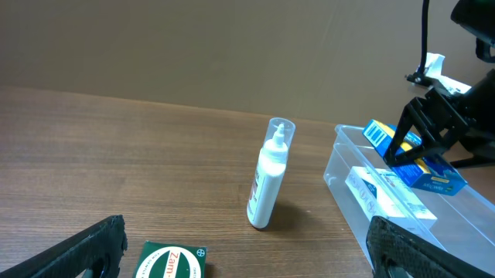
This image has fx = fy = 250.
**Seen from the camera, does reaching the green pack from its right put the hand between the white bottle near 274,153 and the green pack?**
Yes

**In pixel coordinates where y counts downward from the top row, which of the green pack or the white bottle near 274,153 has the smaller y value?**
The white bottle

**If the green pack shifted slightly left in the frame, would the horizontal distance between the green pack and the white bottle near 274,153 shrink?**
No

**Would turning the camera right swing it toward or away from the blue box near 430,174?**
Toward

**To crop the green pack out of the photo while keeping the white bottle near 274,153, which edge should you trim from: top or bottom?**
Bottom

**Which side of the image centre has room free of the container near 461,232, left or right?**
Left

